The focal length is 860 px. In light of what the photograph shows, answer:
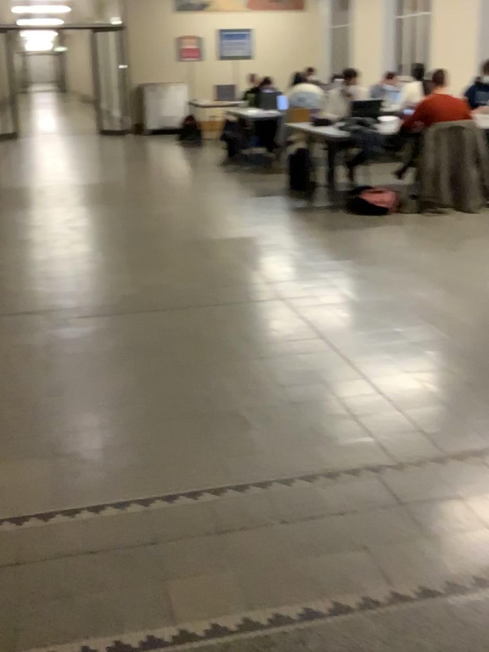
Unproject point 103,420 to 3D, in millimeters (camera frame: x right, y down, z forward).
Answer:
(-564, 380, 3505)

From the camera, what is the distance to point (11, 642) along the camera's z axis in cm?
220

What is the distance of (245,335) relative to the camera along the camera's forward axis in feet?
14.8

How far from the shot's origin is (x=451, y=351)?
4.22 meters

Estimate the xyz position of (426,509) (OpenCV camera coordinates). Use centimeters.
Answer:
(58, 59, 280)

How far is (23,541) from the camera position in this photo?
2.66 metres

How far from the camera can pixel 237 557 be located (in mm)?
2551

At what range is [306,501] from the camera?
2871 millimetres

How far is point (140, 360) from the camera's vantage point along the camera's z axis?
417 cm

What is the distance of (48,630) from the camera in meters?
2.25

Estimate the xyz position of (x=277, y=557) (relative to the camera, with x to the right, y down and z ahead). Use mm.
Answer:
(96, 671, 2546)

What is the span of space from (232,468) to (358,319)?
72.9 inches

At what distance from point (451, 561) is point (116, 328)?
257 centimetres

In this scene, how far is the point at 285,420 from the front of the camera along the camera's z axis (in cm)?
349
